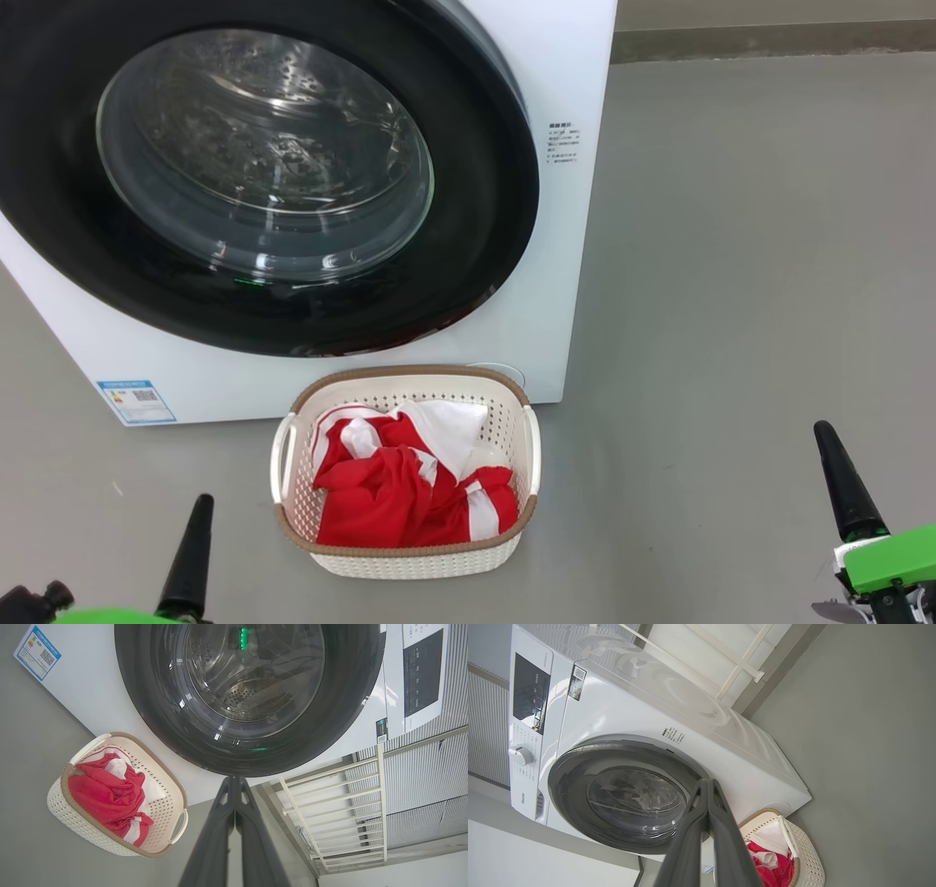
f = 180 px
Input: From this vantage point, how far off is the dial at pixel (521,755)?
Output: 44.6 centimetres
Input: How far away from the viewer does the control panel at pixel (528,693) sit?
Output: 37.0 centimetres
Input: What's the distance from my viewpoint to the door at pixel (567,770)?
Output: 43.7 centimetres
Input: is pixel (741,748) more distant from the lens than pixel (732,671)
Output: no
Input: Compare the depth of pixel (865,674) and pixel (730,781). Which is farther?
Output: pixel (865,674)
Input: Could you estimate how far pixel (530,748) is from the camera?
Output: 45.0 centimetres
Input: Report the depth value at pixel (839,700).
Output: 64.2 centimetres
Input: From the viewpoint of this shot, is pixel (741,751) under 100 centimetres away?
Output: yes
